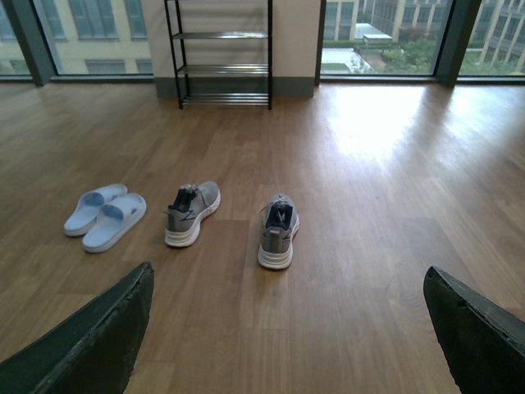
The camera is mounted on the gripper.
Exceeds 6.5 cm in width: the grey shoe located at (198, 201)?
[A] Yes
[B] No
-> [A] Yes
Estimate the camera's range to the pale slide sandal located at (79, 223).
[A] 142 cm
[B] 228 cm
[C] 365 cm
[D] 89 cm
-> [D] 89 cm
